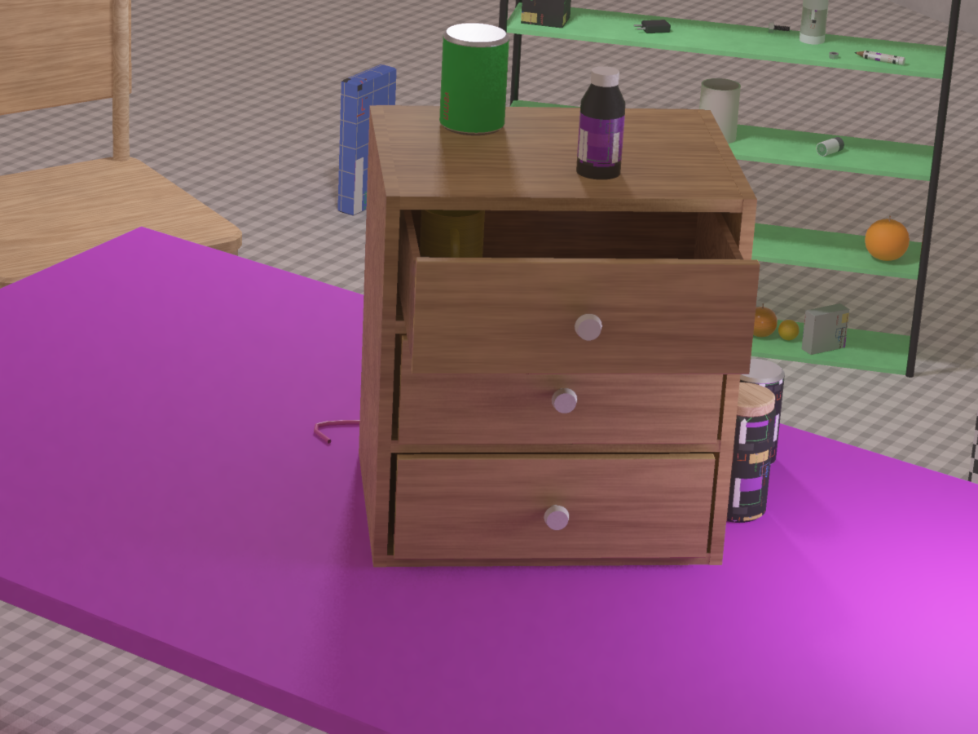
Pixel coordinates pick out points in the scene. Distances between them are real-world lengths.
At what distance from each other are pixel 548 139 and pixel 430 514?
0.441 m

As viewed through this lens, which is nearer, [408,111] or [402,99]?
[408,111]

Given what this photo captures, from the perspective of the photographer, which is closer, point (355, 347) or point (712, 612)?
point (712, 612)

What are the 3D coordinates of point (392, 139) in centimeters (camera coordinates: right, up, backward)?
(-10.8, 25.4, -302.0)

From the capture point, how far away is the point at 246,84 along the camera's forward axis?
6413 millimetres

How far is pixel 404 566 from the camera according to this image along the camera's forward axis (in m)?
3.047

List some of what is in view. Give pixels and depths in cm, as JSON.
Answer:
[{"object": "can", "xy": [473, 79], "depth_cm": 301.1}]

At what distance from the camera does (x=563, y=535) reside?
3.037m

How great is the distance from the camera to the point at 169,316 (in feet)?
11.962

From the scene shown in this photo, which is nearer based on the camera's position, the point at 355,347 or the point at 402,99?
the point at 355,347

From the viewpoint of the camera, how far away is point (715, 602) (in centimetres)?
300.8

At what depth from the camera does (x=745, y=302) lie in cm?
279.8

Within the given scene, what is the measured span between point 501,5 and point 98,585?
220.0cm

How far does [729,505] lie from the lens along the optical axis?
316.9 centimetres

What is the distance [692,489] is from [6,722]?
127.2 cm

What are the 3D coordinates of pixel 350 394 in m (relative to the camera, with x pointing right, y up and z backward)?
(-0.176, -0.035, -3.452)

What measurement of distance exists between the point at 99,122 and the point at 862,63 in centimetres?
199.4

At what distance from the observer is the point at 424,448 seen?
9.800 feet
